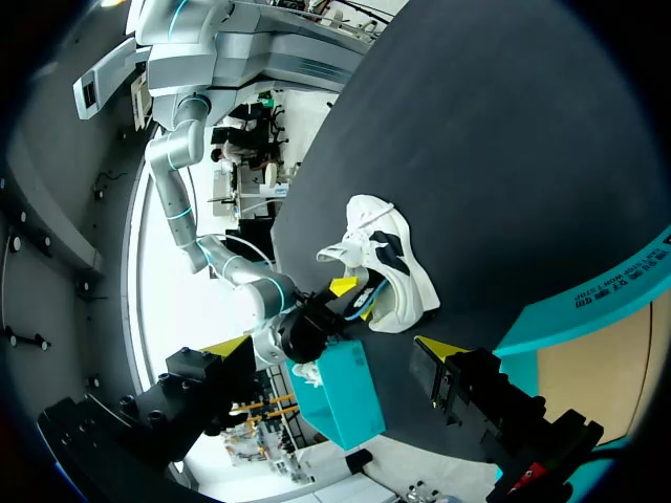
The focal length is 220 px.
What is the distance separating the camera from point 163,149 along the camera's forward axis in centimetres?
43.4

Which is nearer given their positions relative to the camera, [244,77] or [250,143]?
[244,77]

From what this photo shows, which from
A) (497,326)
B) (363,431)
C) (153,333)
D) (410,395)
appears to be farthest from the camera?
(153,333)

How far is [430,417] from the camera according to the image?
353 millimetres

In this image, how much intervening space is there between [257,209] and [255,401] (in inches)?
113.35

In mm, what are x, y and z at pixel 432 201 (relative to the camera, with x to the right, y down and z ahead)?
(169, -93, 342)

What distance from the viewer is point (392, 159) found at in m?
0.406

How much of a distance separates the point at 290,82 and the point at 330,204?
0.616 metres

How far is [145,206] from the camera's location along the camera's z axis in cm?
278.3

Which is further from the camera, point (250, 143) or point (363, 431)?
point (250, 143)

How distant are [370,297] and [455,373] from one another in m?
0.279

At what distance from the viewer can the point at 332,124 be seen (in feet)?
1.898

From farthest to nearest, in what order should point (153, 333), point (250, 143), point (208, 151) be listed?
point (208, 151)
point (250, 143)
point (153, 333)

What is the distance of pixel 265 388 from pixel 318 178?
2696 mm

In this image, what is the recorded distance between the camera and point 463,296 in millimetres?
303

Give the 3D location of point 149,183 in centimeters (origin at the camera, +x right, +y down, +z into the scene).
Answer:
(-341.1, -135.4, 288.8)

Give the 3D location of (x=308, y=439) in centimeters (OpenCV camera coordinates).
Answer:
(-38.7, 291.4, 262.4)

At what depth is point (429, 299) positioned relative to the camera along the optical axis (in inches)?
13.78

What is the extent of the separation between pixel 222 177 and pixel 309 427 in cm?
449.6

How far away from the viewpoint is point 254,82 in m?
0.609

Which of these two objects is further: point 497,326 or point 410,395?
point 410,395

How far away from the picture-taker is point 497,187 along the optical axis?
0.772ft

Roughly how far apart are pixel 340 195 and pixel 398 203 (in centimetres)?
21.9
